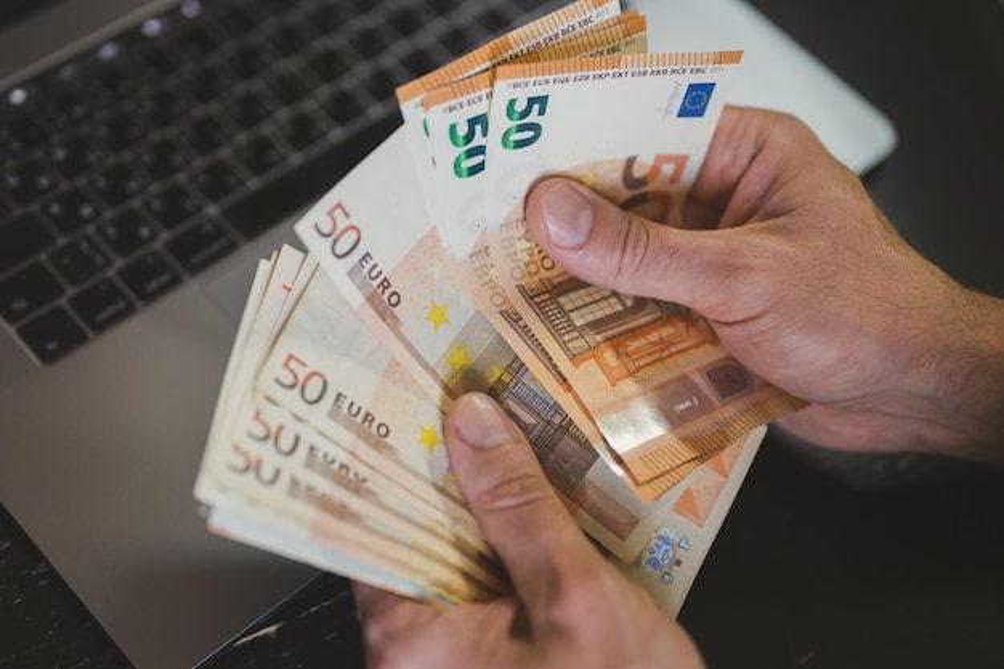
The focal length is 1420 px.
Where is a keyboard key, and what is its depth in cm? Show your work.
Location: (302, 182)
Opposite edges: (234, 227), (396, 121)
Apparent span = √((396 − 234)² + (227 − 121)²) = 194 px
Real span ≈ 6.8 cm
Depth = focal length × real span / apparent span = 1420 × 6.8 / 194 = 49.8 cm
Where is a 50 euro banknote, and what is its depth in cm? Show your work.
Location: (645, 177)
Opposite edges: (574, 61), (674, 482)
Apparent span = √((674 − 574)² + (482 − 61)²) = 433 px
Real span ≈ 13.7 cm
Depth = focal length × real span / apparent span = 1420 × 13.7 / 433 = 44.9 cm
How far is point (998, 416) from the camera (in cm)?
47.5
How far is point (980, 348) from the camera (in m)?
0.472
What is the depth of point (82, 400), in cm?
45.6
